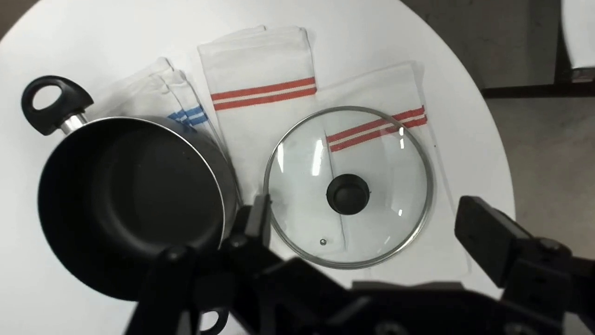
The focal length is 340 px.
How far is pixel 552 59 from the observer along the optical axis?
3.788 feet

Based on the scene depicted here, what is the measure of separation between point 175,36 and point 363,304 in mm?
500

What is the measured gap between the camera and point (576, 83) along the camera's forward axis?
817 mm

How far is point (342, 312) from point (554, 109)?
1433mm

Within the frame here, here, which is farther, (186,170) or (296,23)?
(186,170)

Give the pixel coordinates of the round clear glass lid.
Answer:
(377,168)

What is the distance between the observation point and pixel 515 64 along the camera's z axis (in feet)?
3.828

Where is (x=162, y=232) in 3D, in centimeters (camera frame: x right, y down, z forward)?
(-21.3, 10.0, 53.5)

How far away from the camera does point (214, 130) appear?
509 mm

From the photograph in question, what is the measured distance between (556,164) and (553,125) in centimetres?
13.8

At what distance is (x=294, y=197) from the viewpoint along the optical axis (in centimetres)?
51.7

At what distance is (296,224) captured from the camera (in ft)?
1.715

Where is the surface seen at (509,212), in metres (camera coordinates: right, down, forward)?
(0.309, 0.063, 0.500)

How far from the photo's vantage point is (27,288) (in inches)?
22.73

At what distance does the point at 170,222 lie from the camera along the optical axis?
0.532 meters

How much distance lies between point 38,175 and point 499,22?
134.0cm

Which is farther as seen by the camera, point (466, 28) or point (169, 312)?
point (466, 28)

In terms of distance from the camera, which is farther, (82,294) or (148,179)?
(82,294)
